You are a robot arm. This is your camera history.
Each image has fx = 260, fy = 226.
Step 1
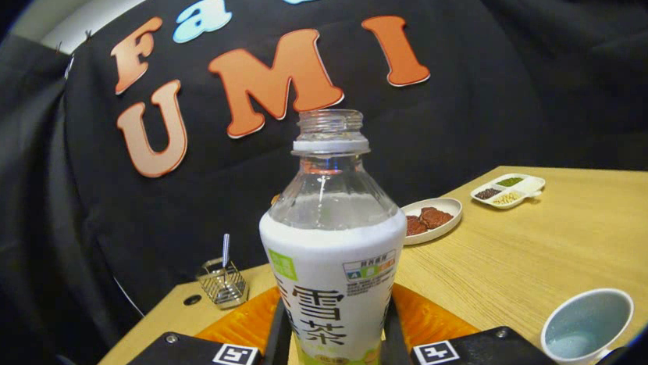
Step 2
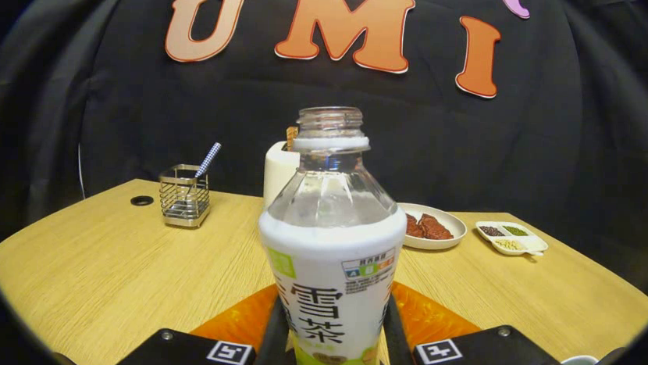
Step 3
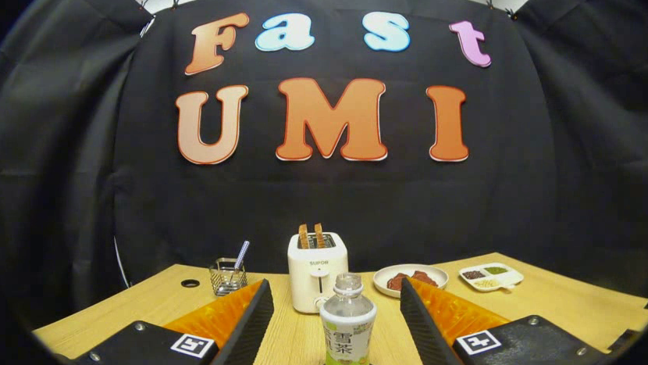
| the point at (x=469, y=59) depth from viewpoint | 81.9 centimeters |
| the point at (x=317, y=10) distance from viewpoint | 82.7 centimeters |
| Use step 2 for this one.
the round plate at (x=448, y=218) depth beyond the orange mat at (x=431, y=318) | 41.3 centimeters |
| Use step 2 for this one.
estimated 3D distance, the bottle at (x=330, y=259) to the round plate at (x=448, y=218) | 50.6 centimeters |
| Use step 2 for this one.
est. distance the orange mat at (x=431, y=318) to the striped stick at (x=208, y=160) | 45.0 centimeters |
